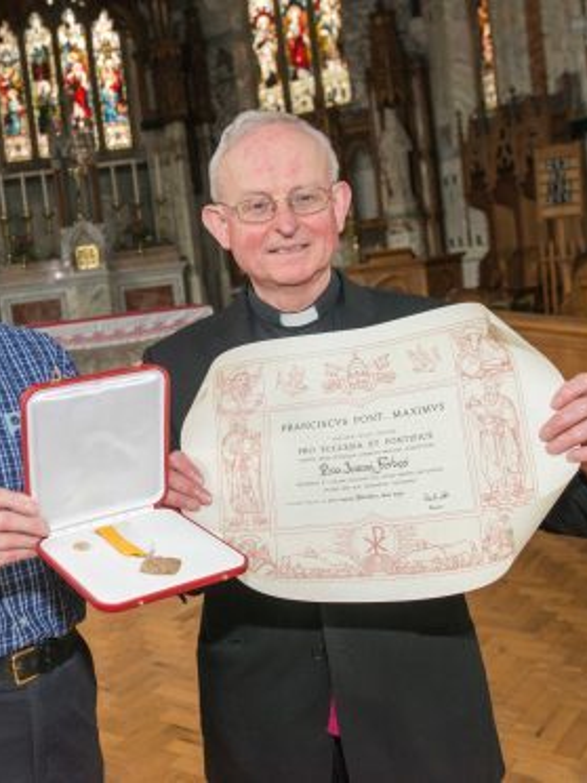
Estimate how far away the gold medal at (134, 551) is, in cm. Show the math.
Edges: (95, 532), (177, 573)
Actual size: about 14.6 cm
Size in the image = sqrt((177 - 95)^2 + (573 - 532)^2) = 92 px
Focal length: about 960 px
Distance = focal length * actual size / size in the image = 960 * 14.6 / 92 = 152.3 cm
